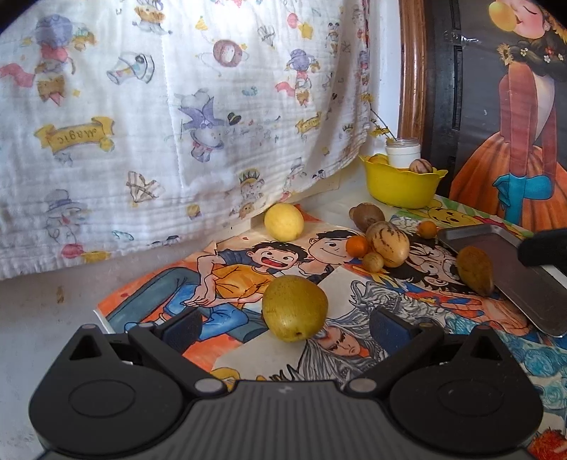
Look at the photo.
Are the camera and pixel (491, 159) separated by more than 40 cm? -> Yes
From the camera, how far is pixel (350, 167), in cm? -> The depth is 61.7 cm.
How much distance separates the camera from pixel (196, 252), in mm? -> Approximately 334 mm.
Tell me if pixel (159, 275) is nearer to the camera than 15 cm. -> No
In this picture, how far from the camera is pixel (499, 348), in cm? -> 6.3 cm.
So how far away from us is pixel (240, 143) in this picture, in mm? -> That's 275 mm.
